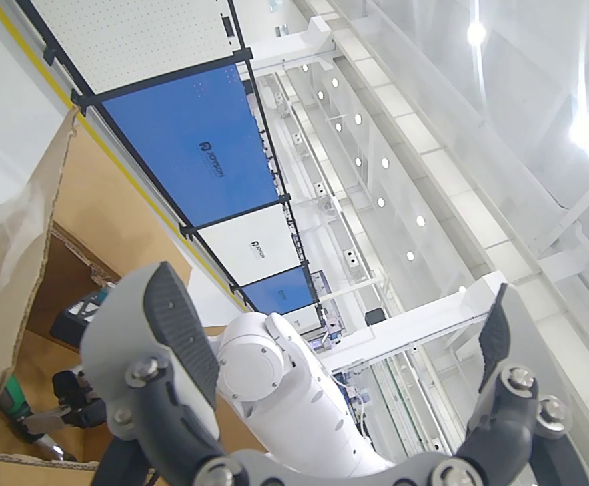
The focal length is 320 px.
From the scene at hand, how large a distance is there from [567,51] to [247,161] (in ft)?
13.879

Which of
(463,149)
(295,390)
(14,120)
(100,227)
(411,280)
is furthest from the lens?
(411,280)

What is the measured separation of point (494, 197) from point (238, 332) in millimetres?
6319

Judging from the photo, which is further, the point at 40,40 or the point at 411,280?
the point at 411,280

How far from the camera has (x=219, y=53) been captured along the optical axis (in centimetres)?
226.8

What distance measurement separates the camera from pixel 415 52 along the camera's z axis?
20.567 ft

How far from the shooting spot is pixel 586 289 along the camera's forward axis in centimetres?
393.2

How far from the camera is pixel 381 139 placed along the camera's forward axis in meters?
7.548

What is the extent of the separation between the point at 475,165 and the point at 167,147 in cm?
535.0

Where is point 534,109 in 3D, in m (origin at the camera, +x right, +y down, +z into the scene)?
(3.458, -1.969, 4.253)

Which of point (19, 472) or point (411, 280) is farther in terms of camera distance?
point (411, 280)

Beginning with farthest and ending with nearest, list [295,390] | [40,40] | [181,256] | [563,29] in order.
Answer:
[563,29] → [40,40] → [181,256] → [295,390]

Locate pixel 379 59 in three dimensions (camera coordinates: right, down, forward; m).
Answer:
(1.916, -4.207, 7.323)

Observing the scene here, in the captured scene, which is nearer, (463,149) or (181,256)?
(181,256)

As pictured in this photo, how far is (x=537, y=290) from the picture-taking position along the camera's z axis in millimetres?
4466

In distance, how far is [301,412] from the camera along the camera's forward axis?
35.9 cm

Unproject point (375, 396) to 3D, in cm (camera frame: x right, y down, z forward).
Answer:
(192.7, 372.3, 724.5)

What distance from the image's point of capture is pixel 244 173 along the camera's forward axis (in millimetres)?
3103

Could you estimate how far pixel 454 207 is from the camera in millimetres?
5784

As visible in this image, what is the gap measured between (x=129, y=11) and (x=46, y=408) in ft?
7.460

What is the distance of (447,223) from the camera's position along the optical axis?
20.481 feet

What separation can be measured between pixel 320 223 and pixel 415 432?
545.0 cm

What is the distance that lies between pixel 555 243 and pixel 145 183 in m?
5.351
